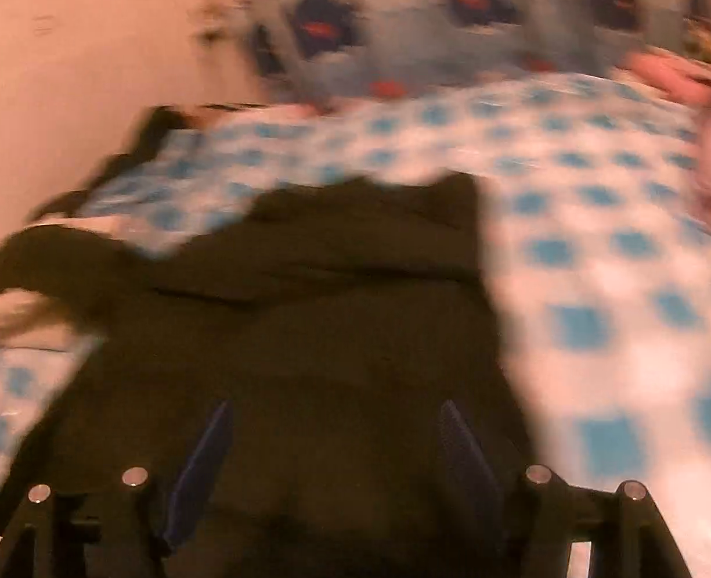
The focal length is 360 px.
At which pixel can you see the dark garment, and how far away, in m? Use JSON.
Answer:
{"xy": [312, 296], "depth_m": 0.341}

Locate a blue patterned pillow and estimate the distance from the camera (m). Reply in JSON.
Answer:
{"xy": [392, 35], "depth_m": 0.820}

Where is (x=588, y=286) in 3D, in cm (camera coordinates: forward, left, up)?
(29.9, -22.8, 0.7)

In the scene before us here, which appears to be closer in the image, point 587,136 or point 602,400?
point 602,400

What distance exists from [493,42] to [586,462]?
3.404ft

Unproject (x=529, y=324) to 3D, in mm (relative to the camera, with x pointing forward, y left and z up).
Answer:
(294, -156, -29)

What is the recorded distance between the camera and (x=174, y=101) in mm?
1142

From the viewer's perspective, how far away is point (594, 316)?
27.0cm

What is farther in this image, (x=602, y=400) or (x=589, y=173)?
(x=589, y=173)

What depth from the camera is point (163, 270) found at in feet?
1.65

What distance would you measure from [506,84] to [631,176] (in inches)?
14.20

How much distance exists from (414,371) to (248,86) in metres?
1.22

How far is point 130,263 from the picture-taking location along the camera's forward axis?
547mm

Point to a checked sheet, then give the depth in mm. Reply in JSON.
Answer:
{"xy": [624, 284], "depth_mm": 282}

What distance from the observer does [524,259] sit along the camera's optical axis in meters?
0.36

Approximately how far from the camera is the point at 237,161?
0.79 meters

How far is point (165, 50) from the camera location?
1009 millimetres

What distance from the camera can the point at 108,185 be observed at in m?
0.67

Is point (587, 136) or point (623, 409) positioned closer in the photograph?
point (623, 409)

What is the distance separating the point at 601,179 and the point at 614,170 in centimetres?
5.0
